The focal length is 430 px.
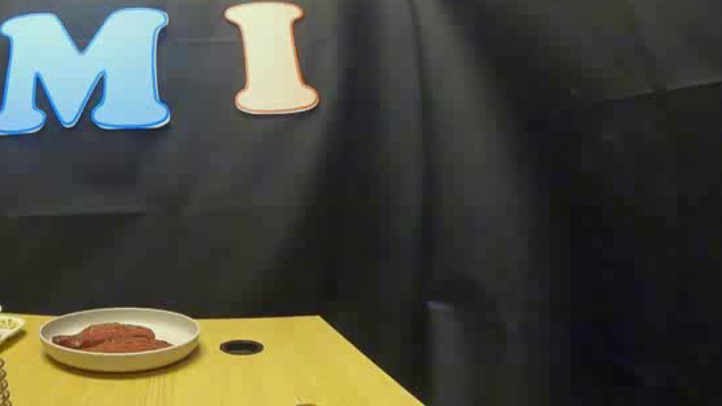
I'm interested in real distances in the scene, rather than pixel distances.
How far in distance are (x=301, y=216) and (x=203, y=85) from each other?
1.130 ft

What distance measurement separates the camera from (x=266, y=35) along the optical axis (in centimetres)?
83.5

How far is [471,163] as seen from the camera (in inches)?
32.24

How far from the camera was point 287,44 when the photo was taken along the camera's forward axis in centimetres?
85.1

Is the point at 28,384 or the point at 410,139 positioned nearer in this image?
the point at 28,384

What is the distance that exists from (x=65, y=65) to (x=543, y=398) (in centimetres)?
109.4

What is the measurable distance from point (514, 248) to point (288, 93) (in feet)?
1.751

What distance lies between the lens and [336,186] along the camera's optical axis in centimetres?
84.2

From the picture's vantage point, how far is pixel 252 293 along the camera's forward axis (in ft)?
2.496

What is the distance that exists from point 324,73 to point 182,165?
14.39 inches

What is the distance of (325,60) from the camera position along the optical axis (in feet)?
2.870

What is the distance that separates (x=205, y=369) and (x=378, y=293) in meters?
0.495

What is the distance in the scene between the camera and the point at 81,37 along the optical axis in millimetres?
675

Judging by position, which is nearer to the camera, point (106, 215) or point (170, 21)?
point (106, 215)

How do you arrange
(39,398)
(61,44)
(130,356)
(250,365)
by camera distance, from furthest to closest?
(61,44), (250,365), (130,356), (39,398)

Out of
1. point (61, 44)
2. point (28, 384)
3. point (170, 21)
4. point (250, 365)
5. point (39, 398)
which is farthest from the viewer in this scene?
point (170, 21)

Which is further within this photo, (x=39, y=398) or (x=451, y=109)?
(x=451, y=109)

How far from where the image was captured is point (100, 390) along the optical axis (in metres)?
0.289

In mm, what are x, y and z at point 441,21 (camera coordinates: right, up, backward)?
(214, 455, -895)

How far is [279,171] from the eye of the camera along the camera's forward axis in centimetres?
80.5

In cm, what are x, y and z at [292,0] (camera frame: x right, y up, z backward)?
(-11.0, 51.9, -87.6)

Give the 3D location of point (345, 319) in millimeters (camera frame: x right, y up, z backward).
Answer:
(-21, -257, -828)

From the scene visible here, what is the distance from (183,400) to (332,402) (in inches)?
4.91
